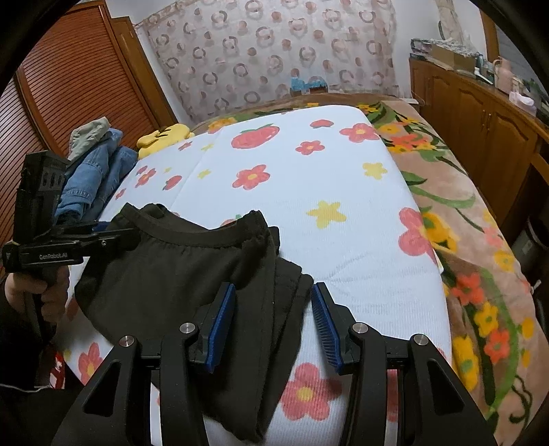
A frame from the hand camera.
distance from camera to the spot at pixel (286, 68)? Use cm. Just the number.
141.8

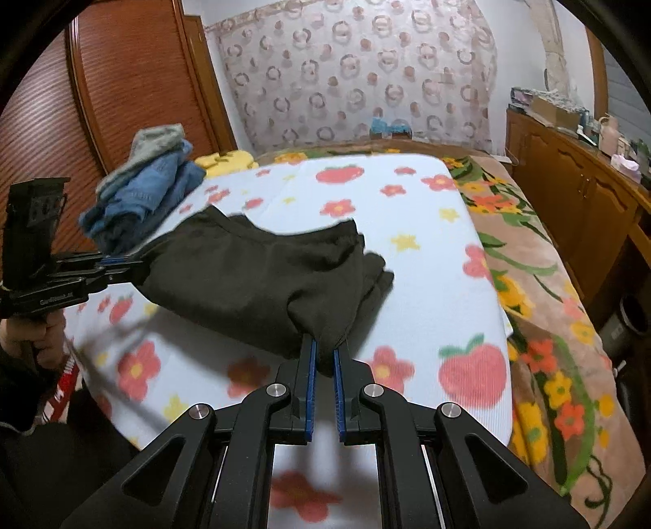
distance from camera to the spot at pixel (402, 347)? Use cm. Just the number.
15.1

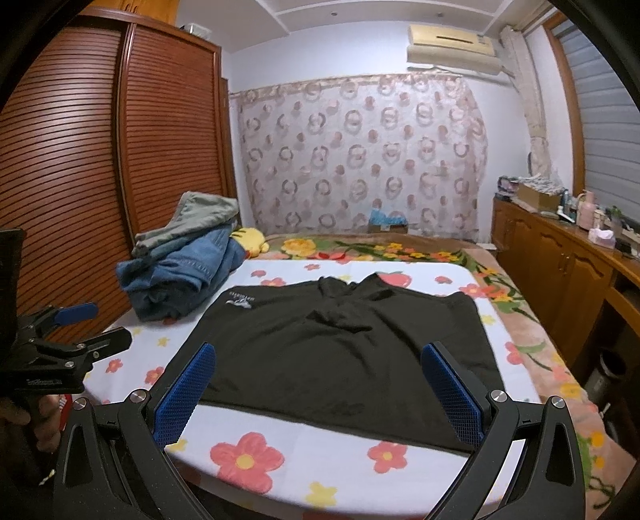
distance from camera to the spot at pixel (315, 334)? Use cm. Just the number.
36.3

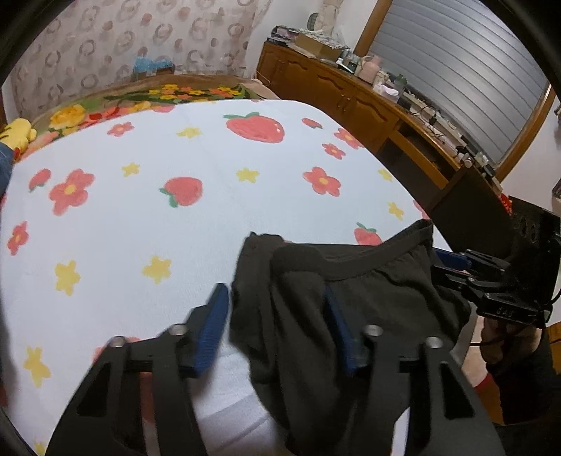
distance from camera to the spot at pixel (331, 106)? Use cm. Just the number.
116.8

